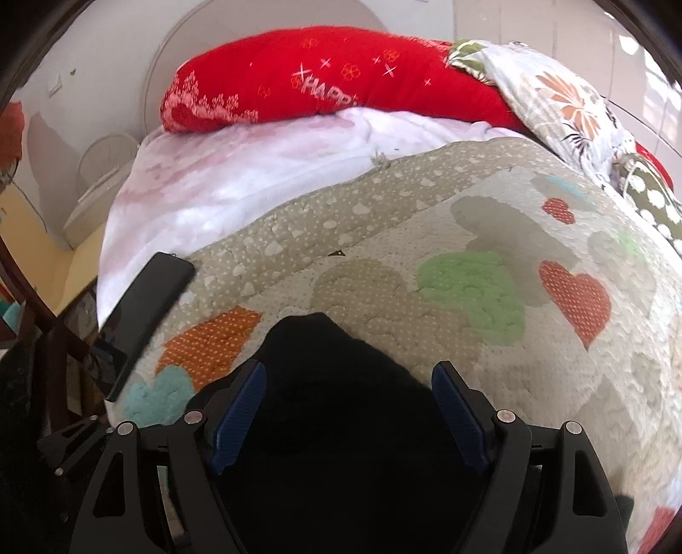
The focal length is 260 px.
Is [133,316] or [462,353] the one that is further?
[133,316]

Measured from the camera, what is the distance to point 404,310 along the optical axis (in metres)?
0.184

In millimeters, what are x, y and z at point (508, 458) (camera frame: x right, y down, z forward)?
(45, 45, 52)

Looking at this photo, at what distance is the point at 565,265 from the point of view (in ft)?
0.634

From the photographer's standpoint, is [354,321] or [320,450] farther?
[354,321]

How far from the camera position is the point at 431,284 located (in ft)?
0.642

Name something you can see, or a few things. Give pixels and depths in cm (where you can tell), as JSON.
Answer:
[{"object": "long red pillow", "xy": [333, 89], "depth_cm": 42.5}, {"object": "floral pillow", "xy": [554, 98]}, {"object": "dark fabric", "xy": [336, 426], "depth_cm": 13.0}]

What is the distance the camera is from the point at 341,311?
188mm

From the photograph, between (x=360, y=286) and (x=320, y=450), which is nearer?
(x=320, y=450)

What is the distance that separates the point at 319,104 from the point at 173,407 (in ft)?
1.957

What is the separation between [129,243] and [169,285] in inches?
5.80

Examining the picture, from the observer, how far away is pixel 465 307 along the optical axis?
0.591ft

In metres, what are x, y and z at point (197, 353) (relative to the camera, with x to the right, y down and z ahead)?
(-0.115, 0.045, 0.175)

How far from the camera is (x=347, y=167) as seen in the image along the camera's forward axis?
310 millimetres

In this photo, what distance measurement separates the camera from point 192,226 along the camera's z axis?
0.921 ft

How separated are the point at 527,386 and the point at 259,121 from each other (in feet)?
2.328

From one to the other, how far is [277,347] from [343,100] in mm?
539

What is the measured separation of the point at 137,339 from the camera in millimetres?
179
